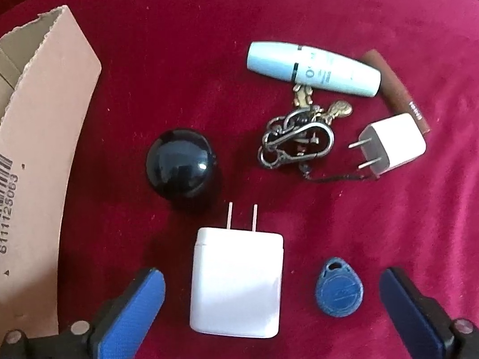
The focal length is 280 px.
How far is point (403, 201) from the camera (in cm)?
16.4
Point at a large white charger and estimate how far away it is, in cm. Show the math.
Position in the image: (237, 281)
Opposite edges: (192, 273), (282, 279)
Size in the image = √((282 − 192)² + (279 − 273)²) = 90 px
Actual size ≈ 4.3 cm
Depth = focal length × actual size ÷ size in the image = 280 × 4.3 ÷ 90 = 13.4 cm
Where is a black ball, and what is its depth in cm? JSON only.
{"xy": [182, 163], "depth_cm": 12.3}
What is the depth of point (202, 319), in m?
0.116
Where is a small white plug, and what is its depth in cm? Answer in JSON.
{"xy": [393, 145], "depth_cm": 14.5}
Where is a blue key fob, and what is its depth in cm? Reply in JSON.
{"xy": [340, 292], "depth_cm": 14.0}
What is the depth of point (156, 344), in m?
0.129
